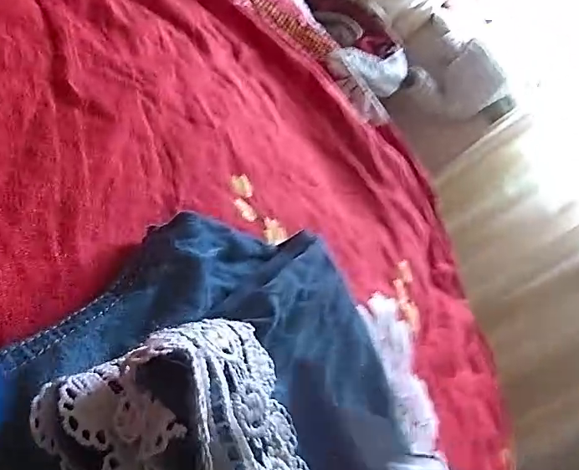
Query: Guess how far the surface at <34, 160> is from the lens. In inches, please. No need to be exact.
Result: 6 inches
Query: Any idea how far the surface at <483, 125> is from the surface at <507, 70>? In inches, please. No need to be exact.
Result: 9 inches
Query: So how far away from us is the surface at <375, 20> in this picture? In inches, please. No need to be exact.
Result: 66 inches
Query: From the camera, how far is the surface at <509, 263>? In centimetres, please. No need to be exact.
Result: 152 centimetres
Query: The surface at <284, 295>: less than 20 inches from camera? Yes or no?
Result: Yes
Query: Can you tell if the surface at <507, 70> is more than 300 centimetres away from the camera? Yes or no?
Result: No
